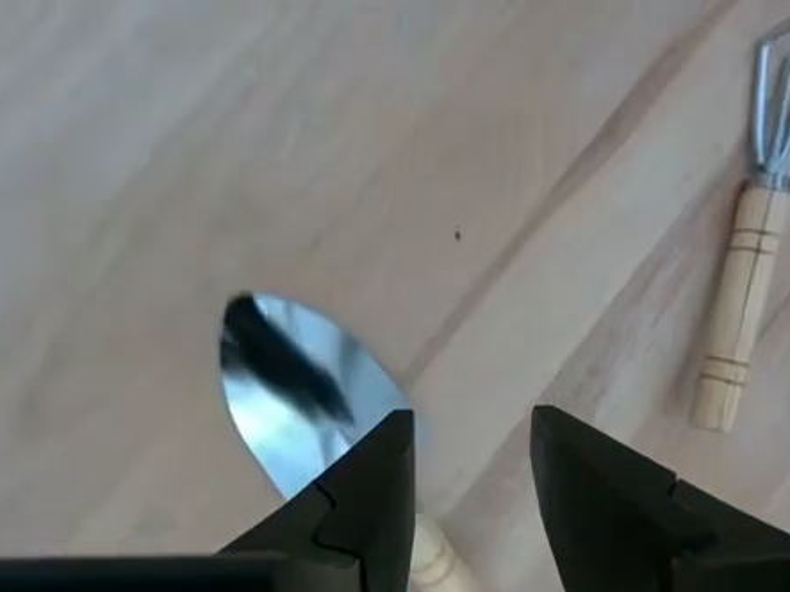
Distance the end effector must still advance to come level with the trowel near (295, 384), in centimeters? 6.4 centimeters
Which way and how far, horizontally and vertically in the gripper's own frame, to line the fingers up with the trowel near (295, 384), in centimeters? 4.7 centimeters to the left / 2.2 centimeters down
